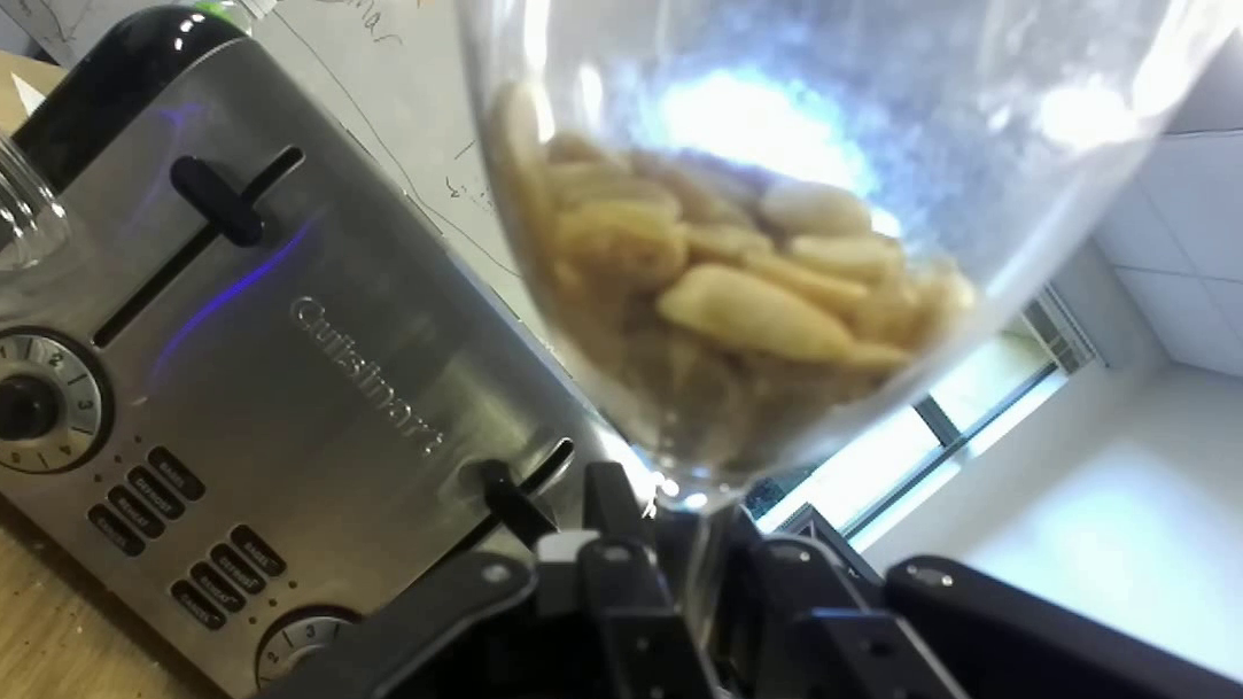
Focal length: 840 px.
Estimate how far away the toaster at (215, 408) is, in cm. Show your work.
Actual size ≈ 17.6 cm
Edge pixels: (69, 553), (416, 210)
Apparent size = √((416 - 69)² + (553 - 210)²) = 488 px
Distance from the camera = focal length · actual size / apparent size = 840 · 17.6 / 488 = 30.3 cm
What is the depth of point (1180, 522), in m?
3.054
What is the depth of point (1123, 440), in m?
3.466
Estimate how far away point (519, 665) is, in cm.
12.1
